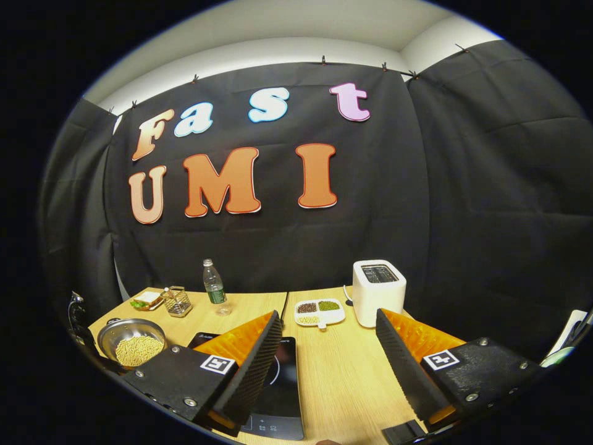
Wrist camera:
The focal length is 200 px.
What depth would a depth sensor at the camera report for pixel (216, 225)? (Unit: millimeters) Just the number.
878

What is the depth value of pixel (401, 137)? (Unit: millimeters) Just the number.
843

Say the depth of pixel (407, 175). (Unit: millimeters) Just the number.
847

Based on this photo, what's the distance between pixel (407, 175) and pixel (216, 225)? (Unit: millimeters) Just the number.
965

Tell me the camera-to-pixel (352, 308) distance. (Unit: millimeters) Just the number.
608

